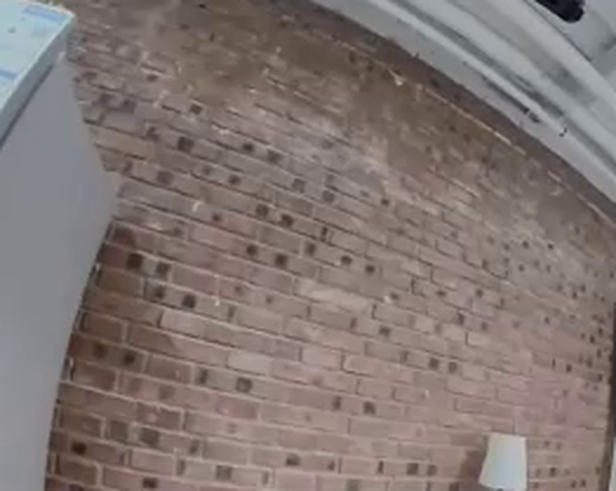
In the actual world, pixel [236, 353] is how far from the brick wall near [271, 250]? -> Roughly 30.2 cm in a straight line.
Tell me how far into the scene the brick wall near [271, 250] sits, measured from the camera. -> 105.5 cm.
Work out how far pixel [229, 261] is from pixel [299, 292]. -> About 21.0 cm, straight-line.
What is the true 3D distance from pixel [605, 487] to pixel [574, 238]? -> ~135.7 cm
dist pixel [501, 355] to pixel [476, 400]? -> Around 21.4 cm.
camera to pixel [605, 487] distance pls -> Its depth is about 106.3 cm.
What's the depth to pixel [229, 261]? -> Roughly 101.7 cm from the viewpoint.
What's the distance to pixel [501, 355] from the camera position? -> 113.8 cm.
